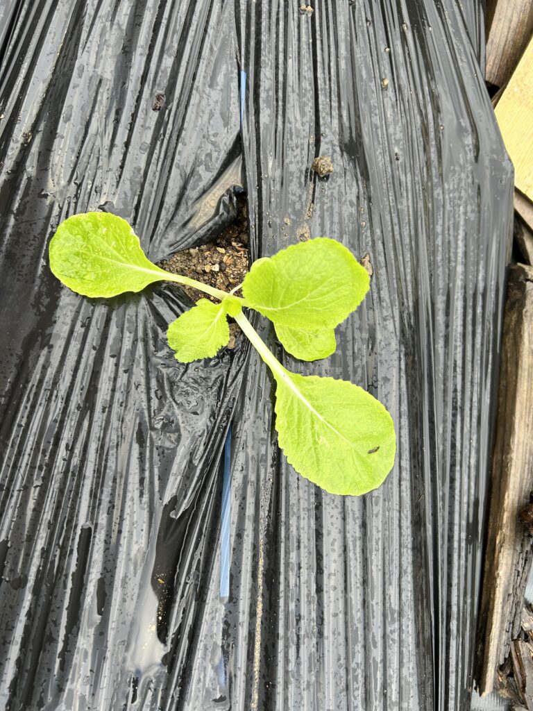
bigger object the leafy green plant near [297, 318] | the leaf stem near [200, 287] ... leafy green plant
width of the blue string near [226, 521] in scene (cm) ... 0.4
the small young leaf near [306, 289] width, estimated (cm) ... 4.7
measured depth of the leaf stem near [200, 287] (cm) ... 30.3
